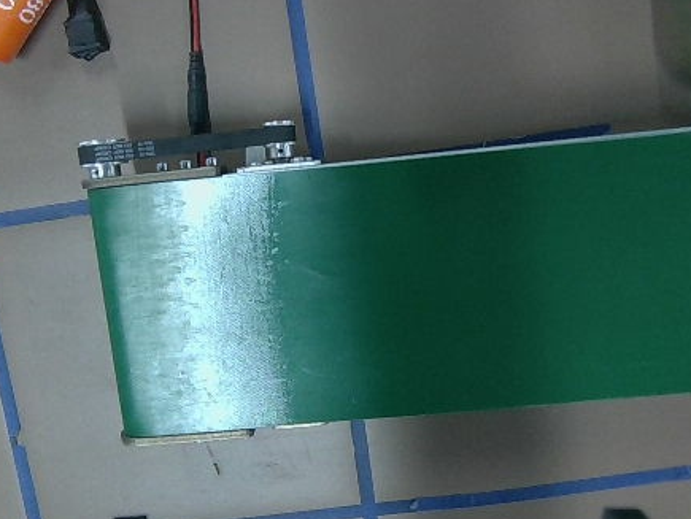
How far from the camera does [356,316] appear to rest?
0.421 meters

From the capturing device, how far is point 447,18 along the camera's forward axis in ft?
1.530

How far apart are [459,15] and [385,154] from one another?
3.84 inches

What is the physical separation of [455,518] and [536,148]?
0.271m

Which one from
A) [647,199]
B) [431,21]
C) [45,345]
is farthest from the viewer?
[45,345]

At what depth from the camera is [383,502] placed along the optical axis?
52.0 cm

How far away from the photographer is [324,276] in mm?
418

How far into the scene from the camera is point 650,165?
40.8 cm

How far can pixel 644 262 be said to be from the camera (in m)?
0.416

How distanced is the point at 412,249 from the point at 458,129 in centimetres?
10.6

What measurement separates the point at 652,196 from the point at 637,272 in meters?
0.043

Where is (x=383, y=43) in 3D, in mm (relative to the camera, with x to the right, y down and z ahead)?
(24, -137, 469)

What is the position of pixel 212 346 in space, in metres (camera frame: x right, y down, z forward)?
(-0.077, 0.051, 0.424)

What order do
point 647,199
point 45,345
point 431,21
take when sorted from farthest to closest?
point 45,345 → point 431,21 → point 647,199

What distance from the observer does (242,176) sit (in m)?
0.408

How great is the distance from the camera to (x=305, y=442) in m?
0.513

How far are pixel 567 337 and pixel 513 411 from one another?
0.346 feet

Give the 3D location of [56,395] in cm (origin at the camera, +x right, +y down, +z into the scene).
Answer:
(-20.3, 9.6, 50.8)

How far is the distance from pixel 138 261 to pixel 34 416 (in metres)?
0.177

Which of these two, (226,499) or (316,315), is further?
(226,499)

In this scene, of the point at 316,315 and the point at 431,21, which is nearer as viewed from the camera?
the point at 316,315

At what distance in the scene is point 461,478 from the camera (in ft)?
1.696

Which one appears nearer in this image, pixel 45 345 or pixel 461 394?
pixel 461 394
